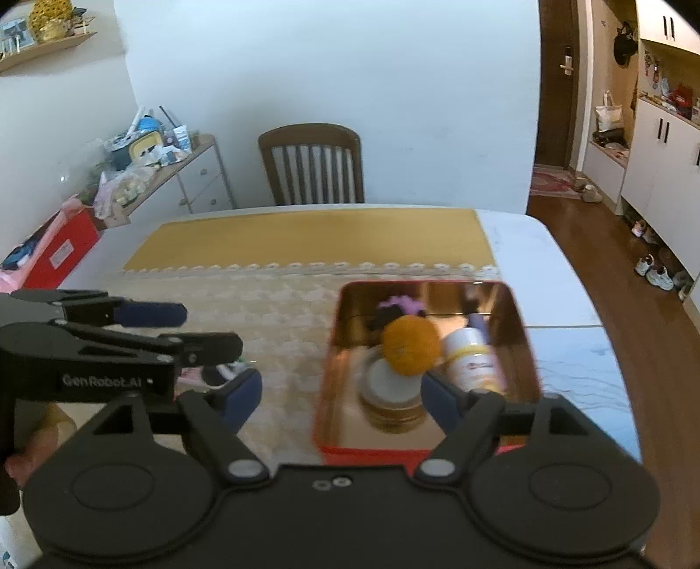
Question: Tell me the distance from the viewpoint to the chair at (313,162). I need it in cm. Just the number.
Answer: 116.1

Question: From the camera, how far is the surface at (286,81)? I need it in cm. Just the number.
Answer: 98.0

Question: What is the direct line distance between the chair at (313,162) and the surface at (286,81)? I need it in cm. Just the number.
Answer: 34.1

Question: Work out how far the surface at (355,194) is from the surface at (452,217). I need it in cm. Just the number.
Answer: 62.0

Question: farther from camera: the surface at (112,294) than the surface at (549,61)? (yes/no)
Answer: No

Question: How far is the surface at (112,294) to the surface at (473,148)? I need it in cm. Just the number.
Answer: 122.1

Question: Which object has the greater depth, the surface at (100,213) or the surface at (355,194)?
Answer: surface at (355,194)

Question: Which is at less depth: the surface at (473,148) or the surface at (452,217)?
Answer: surface at (452,217)

